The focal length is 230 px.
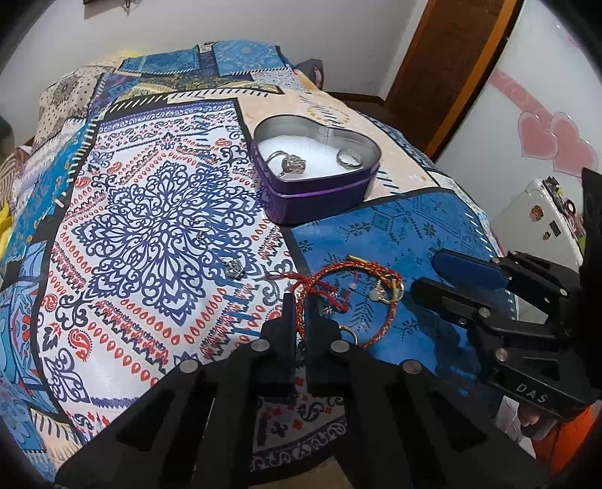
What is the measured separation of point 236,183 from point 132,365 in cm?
14.0

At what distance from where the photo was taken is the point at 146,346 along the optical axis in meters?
0.079

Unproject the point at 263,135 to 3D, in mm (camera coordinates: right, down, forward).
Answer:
(-30, -85, 167)

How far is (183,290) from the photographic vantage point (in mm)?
111

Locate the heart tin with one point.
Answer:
[315, 176]

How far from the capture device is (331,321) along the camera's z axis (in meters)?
0.096

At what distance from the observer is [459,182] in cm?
94.8

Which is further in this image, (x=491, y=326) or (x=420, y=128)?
(x=420, y=128)

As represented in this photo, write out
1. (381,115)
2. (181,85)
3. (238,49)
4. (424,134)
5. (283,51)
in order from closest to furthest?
(181,85) → (238,49) → (283,51) → (424,134) → (381,115)

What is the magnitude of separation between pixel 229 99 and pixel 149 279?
0.227 metres

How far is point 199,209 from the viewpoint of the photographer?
0.147m

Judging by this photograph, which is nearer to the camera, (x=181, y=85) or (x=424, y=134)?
(x=181, y=85)

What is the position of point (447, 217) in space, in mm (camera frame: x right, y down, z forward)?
(131, -23, 178)

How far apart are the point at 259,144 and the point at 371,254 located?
0.114 metres

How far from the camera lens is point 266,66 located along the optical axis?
511 mm

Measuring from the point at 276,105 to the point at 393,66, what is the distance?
205.9 cm

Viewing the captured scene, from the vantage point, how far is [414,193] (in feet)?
0.618

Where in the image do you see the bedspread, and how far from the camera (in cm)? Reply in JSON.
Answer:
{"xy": [158, 233], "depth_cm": 12.8}

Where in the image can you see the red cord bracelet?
(325, 294)

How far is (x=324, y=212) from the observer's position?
0.501ft
